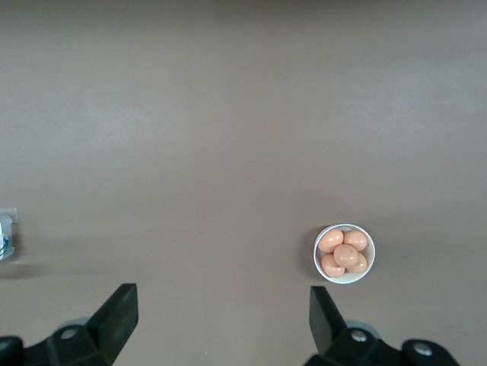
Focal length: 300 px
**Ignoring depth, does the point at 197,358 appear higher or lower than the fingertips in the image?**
lower

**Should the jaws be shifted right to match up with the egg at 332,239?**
yes

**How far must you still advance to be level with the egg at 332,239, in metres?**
0.392 m

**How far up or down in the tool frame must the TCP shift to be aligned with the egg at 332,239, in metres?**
down by 0.093 m

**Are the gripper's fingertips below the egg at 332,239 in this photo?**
yes

